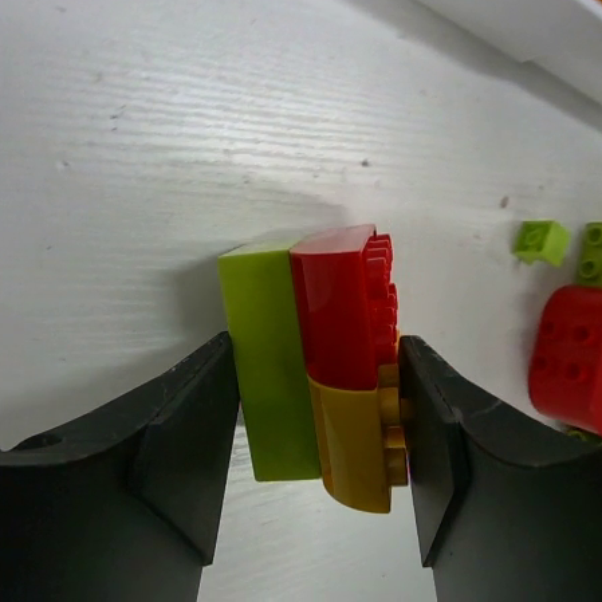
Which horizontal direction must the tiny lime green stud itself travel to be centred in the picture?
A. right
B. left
B. left

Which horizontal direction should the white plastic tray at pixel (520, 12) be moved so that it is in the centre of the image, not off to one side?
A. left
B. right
A. left

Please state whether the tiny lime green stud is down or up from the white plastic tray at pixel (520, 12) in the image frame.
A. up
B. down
B. down

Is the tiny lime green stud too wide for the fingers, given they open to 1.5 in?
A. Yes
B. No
B. No

